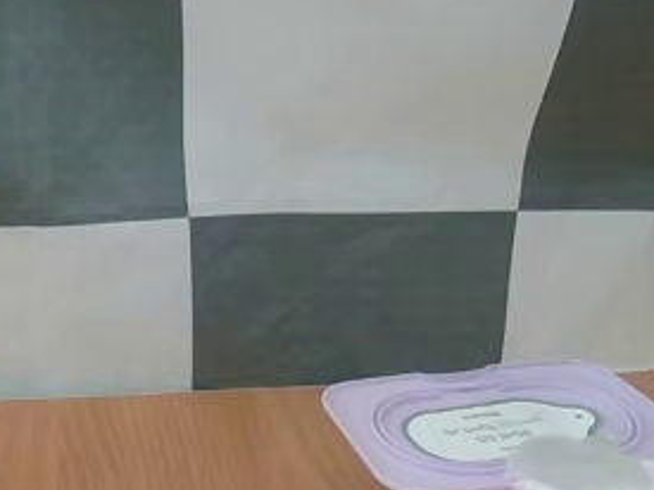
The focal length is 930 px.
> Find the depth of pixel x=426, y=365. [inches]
18.9
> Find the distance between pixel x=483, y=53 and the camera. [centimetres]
42.0
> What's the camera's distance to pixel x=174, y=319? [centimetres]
44.7
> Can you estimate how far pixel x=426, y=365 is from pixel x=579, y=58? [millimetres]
159
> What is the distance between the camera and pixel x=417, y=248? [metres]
0.463
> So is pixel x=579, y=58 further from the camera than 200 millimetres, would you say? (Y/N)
Y
